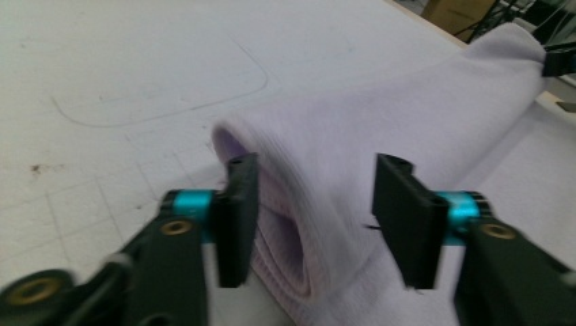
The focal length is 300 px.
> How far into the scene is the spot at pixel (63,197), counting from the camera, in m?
Around 0.133 meters
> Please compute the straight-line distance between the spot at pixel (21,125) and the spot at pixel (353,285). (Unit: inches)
Around 7.3 inches
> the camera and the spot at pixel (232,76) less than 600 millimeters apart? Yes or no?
Yes
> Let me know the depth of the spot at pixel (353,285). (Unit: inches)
Around 5.1 inches
